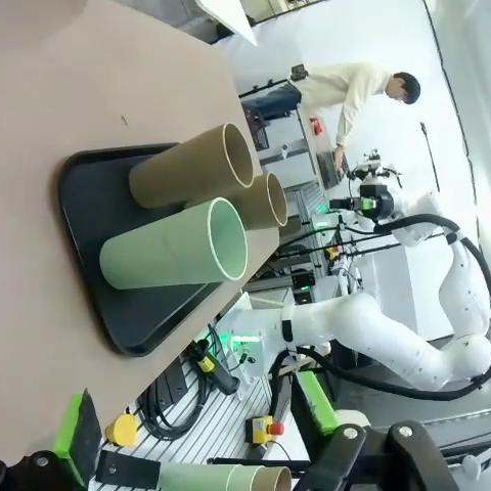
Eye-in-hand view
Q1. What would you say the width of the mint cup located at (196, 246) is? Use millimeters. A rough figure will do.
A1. 71

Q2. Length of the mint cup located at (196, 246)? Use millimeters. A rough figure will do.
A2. 170

